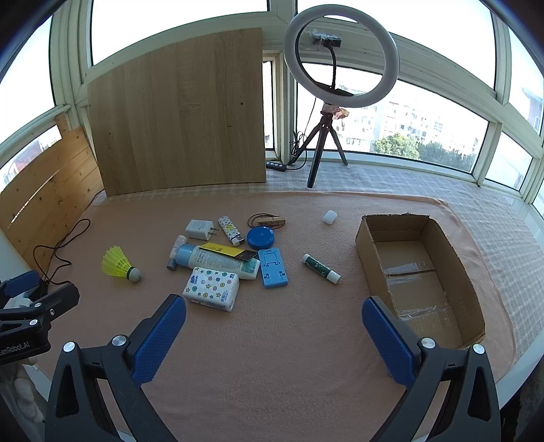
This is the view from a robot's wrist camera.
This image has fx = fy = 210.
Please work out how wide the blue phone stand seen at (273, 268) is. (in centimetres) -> 4 cm.
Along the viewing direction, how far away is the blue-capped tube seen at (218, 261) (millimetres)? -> 324 mm.
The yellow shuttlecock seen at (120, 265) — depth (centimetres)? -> 31 cm.
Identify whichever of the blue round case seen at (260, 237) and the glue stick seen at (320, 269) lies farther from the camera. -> The blue round case.
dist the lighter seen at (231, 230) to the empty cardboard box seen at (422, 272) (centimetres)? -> 37 cm.
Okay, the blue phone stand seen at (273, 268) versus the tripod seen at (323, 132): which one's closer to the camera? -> The blue phone stand.
